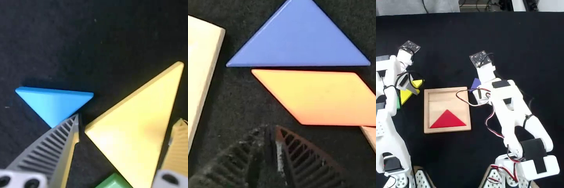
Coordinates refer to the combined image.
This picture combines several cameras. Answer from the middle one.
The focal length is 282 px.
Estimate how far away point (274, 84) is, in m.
0.132
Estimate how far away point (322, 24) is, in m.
0.129
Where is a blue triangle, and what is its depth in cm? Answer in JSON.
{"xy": [299, 36], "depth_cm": 13.0}
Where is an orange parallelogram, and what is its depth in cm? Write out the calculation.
Location: (324, 98)
Edge pixels: (324, 125), (326, 72)
Size in the image = √((326 − 324)² + (125 − 72)²) = 53 px
Actual size ≈ 2.6 cm
Depth = focal length × actual size ÷ size in the image = 282 × 2.6 ÷ 53 = 13.8 cm
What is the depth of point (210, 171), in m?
0.100
